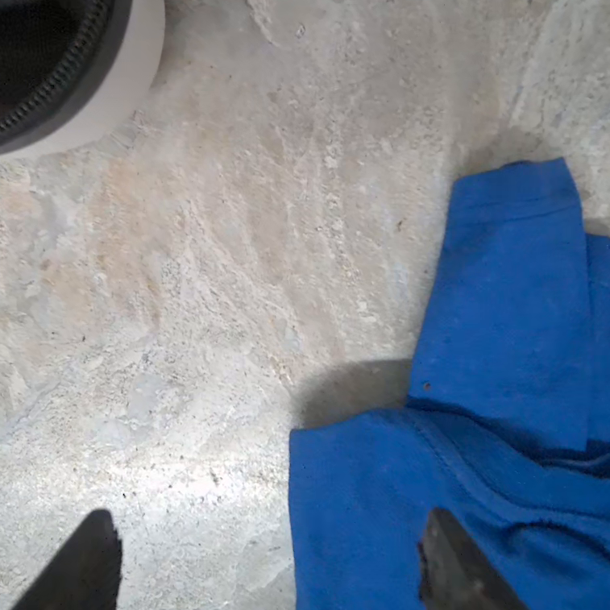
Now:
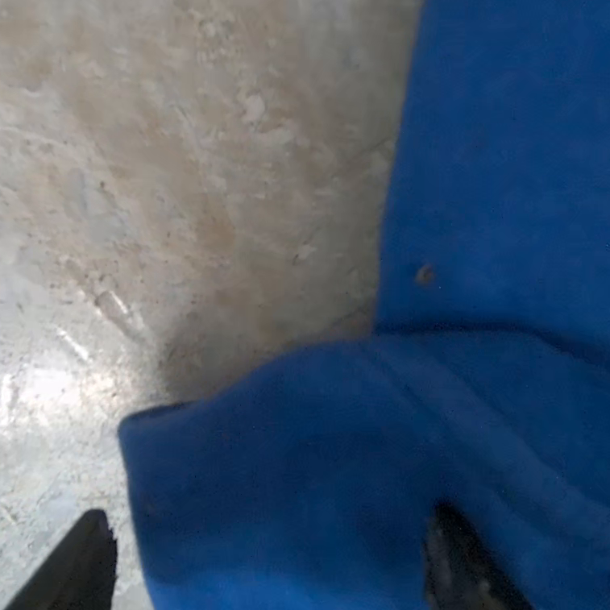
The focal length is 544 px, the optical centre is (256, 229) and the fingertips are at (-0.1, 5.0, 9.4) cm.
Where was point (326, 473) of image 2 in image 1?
[378, 470]
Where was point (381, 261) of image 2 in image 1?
[410, 379]
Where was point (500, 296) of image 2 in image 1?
[457, 399]
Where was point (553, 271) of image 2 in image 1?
[479, 393]
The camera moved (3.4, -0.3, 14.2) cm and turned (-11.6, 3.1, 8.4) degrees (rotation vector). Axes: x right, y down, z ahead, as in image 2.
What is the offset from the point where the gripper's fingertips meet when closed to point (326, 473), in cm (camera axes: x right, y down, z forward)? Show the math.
In image 1: (378, 470)
Lens distortion: small, but non-square pixels can throw off triangulation
Depth ≈ 8.8 cm
Right of the camera ≈ 1.1 cm
Down from the camera ≈ 3.7 cm
From the fingertips = (right, down, depth) - fingertips = (1.1, 3.7, 8.8) - (-0.1, 5.0, 9.4) = (1.2, -1.3, -0.6) cm
Would the fingertips close on that exact spot? maybe
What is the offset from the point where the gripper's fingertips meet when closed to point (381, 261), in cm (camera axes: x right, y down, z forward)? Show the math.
In image 1: (410, 379)
Lens distortion: small, but non-square pixels can throw off triangulation
Depth ≈ 9.3 cm
Right of the camera = (x - centre x) * depth / focal length = (381 - 256) * 9.3 / 544 = 2.1 cm
Down from the camera = (y - centre y) * depth / focal length = (261 - 229) * 9.3 / 544 = 0.5 cm
From the fingertips = (right, down, depth) - fingertips = (2.1, 0.5, 9.3) - (-0.1, 5.0, 9.4) = (2.2, -4.5, -0.1) cm
Would the fingertips close on that exact spot? no
